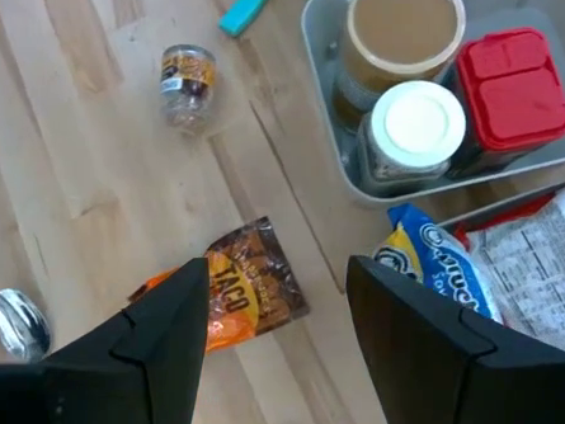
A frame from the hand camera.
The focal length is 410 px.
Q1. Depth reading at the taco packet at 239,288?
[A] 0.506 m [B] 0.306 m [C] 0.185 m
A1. [B]

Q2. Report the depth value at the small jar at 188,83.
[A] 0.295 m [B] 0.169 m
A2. [A]

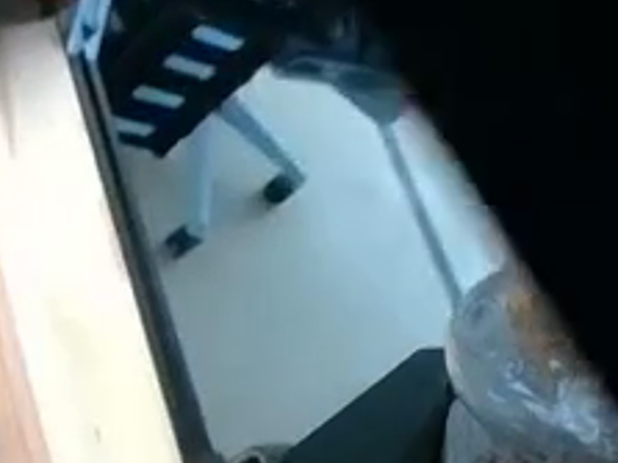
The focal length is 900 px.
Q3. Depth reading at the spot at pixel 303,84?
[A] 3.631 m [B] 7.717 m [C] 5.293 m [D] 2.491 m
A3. [D]

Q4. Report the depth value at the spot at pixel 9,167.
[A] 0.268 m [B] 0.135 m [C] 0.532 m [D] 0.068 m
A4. [C]

